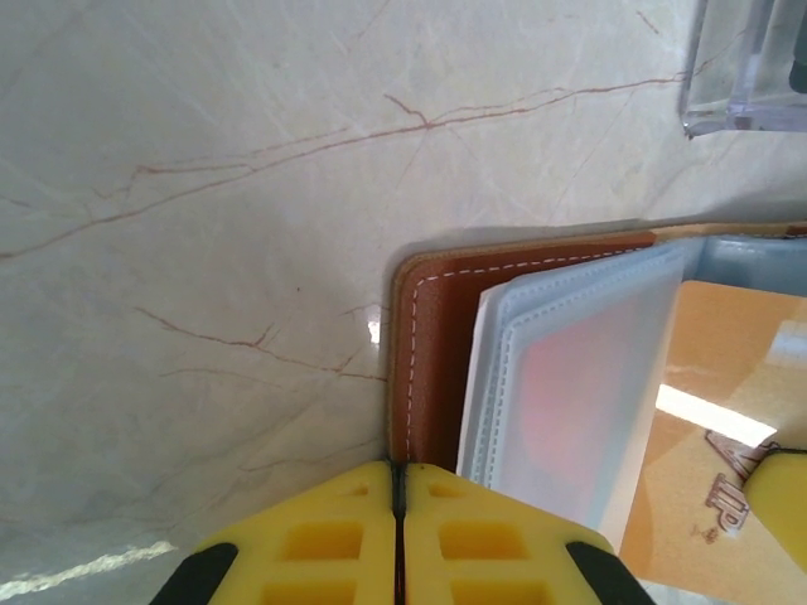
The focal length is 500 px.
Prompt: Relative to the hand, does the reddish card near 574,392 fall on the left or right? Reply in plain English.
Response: The reddish card near 574,392 is positioned to the gripper's right.

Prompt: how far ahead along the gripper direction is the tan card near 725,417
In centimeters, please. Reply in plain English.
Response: The along-axis distance from the fingertips to the tan card near 725,417 works out to 1.9 centimeters.

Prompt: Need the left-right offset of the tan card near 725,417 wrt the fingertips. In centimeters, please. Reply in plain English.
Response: Centering the tool tip on the tan card near 725,417 calls for a sideways translation of 7.3 centimeters right.

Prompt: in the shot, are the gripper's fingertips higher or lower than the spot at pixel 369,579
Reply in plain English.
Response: In the shot, the gripper's fingertips appear higher than the spot at pixel 369,579.

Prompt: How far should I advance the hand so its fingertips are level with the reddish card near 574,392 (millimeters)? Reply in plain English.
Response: Looking down the gripper's axis, the fingertips are behind the reddish card near 574,392 by 9 millimeters.

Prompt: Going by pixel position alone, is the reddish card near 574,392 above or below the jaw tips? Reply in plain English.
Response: In the 2D image, the reddish card near 574,392 is above the jaw tips.

